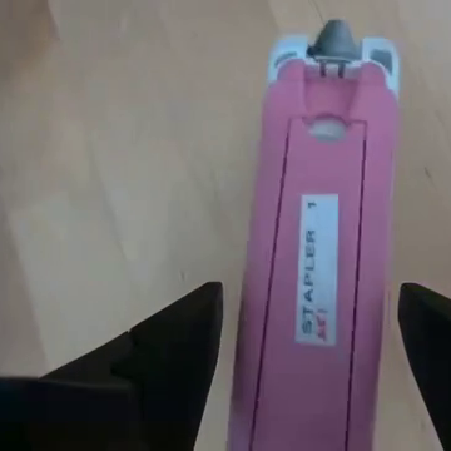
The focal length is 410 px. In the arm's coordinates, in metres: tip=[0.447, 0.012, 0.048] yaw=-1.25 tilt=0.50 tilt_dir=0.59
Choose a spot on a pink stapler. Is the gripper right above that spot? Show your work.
Pink stapler: at (316, 264)
Where the gripper would land: (309, 300)
Error right in the picture: about 0.002 m
Error up in the picture: about 0.009 m
Picture right, in the arm's axes = (cos(yaw), sin(yaw)) = (cos(-1.25), sin(-1.25)) = (0.315, -0.949)
Picture up, in the arm's axes = (-sin(yaw), cos(yaw)) = (0.949, 0.315)
Move = error right * picture right + error up * picture up = 0.002 * (0.315, -0.949) + 0.009 * (0.949, 0.315) = (0.009, 0.001) m
Goal = tip + move = (0.447, 0.012) + (0.009, 0.001) = (0.456, 0.013) m
Distance to move = sqrt(0.009^2 + 0.001^2) = 0.009 m
Lined up (within 0.02 m)? 0.009 < 0.02, so yes
